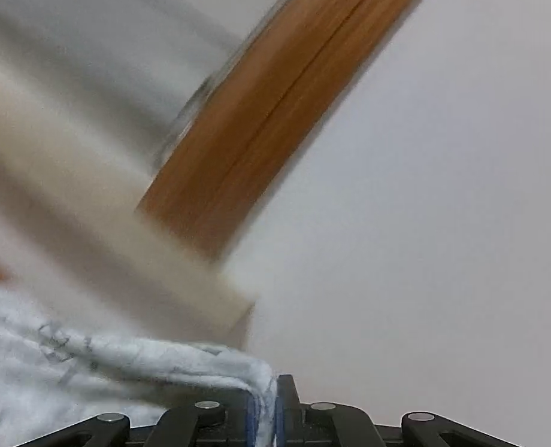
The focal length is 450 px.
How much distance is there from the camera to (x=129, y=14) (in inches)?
16.24

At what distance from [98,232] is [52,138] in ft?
0.430

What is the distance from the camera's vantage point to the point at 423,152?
0.337m

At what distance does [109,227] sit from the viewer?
0.299 metres

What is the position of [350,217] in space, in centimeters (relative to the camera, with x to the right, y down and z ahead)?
(5.6, -0.5, 33.5)

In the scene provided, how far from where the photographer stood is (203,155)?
0.324 metres

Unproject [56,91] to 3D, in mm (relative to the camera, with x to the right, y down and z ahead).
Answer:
(-234, -150, 429)

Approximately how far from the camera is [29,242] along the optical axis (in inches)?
13.28

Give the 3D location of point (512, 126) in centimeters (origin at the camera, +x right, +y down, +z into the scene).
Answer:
(20.2, -8.9, 34.0)

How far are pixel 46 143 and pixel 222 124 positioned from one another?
0.147 m

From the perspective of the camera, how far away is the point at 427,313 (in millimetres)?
339

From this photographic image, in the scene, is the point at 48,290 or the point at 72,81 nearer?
the point at 48,290

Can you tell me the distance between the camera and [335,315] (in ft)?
1.103

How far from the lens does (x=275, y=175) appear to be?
0.328 m

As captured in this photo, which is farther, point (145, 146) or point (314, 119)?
point (145, 146)

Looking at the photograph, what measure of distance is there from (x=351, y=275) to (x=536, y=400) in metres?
0.222

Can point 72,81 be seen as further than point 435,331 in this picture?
Yes

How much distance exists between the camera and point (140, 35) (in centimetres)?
41.2

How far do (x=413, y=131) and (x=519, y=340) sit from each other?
20.2cm

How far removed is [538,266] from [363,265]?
0.535ft

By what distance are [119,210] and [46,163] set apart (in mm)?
71
